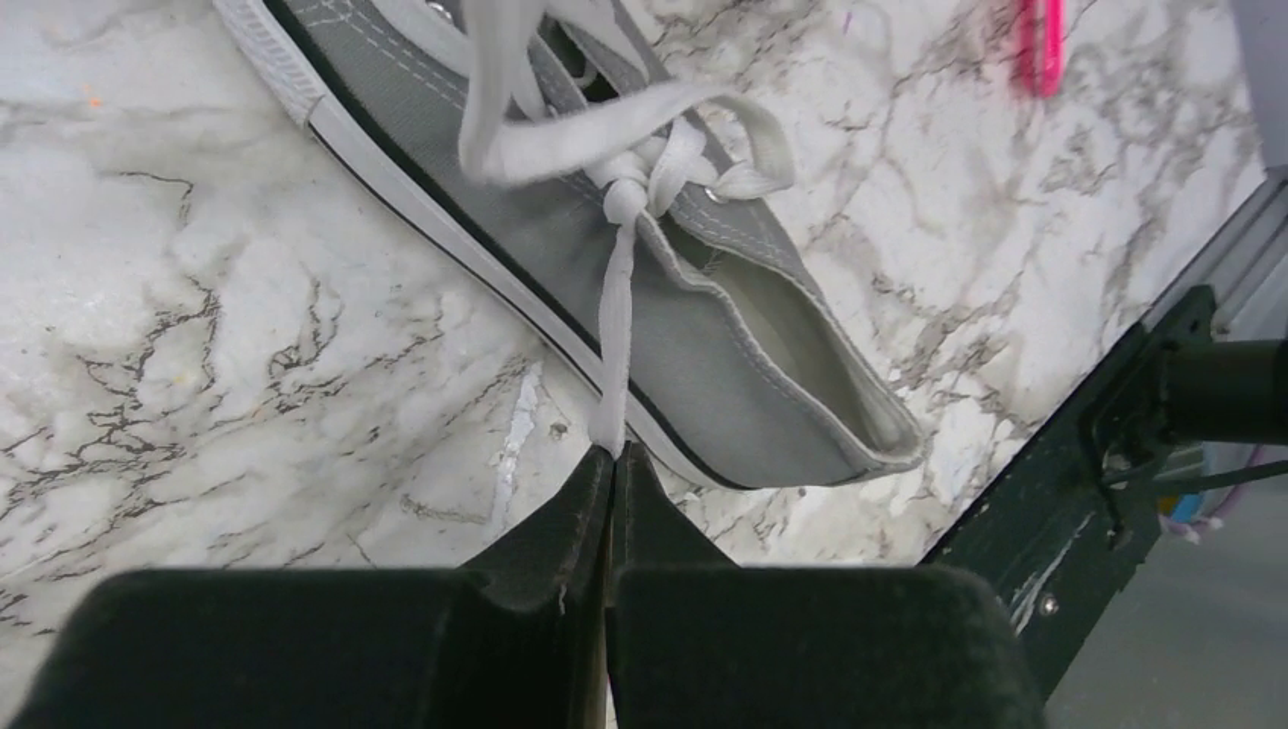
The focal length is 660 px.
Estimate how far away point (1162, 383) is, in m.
0.403
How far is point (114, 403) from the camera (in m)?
0.151
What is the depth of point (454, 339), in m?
0.193
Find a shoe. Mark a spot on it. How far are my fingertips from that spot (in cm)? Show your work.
Where the fingertips would meet: pixel (618, 455), depth ≈ 14.9 cm
Shoe: pixel (552, 166), depth ≈ 12.9 cm
Ahead = object depth - fingertip depth = 12.9 - 14.9 = -2.0 cm
Right of the fingertips ≈ -1.2 cm
Down from the fingertips ≈ -5.9 cm
Total distance = sqrt(ahead^2 + right^2 + down^2) = sqrt((-2.0)^2 + (-1.2)^2 + (-5.9)^2) = 6.3 cm
